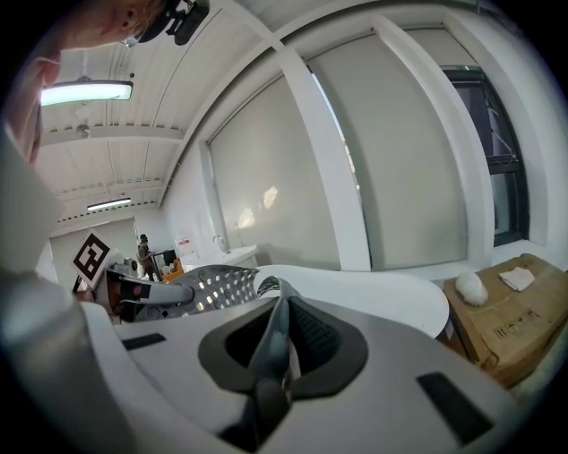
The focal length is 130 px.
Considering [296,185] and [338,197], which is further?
[296,185]

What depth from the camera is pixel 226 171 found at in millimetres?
1689

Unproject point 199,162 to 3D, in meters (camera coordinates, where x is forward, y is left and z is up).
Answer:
(1.780, 1.294, 0.990)

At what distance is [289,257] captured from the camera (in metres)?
1.38

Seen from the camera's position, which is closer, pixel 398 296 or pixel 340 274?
pixel 398 296

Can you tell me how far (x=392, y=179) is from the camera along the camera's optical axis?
77.4 cm

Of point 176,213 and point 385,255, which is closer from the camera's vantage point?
point 385,255

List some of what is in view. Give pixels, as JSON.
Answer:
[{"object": "mat", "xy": [208, 286]}, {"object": "distant standing person", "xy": [143, 252]}]

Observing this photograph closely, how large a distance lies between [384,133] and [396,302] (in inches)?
44.98

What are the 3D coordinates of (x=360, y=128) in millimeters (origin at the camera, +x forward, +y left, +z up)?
(809, -570, 745)

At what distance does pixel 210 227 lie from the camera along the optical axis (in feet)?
6.13

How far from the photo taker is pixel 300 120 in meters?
1.03

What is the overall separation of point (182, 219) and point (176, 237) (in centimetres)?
96.6

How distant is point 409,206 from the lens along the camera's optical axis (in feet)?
2.43

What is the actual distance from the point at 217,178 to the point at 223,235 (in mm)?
853

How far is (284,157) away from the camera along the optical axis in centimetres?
119.2

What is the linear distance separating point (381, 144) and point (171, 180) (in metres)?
4.04

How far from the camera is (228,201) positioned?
175.2 cm
